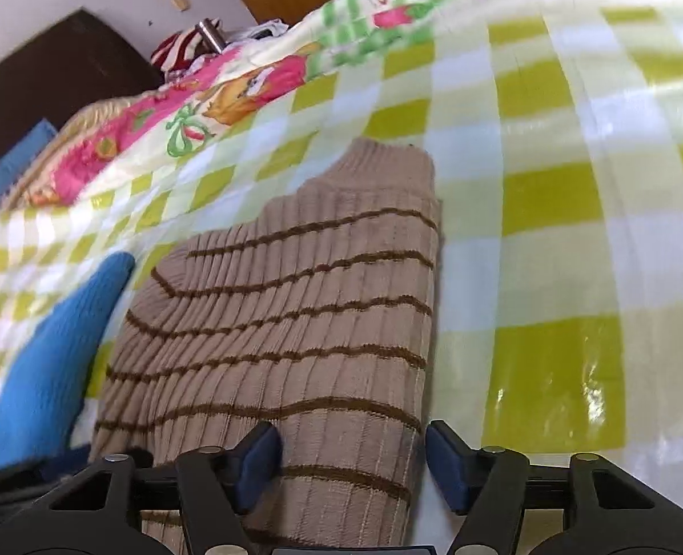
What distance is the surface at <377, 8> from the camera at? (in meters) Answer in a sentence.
The surface at <377, 8> is at a depth of 0.721m.
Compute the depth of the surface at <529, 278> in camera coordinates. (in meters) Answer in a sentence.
From where the picture was taken, the surface at <529, 278> is about 0.175m away.
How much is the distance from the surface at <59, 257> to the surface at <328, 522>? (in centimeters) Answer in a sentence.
The estimated distance from the surface at <328, 522> to the surface at <59, 257> is 72.3cm.
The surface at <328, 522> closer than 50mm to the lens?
No
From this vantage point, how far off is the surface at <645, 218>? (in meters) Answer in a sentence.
In camera coordinates, the surface at <645, 218> has a depth of 0.163m.
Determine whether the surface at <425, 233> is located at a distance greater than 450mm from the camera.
No
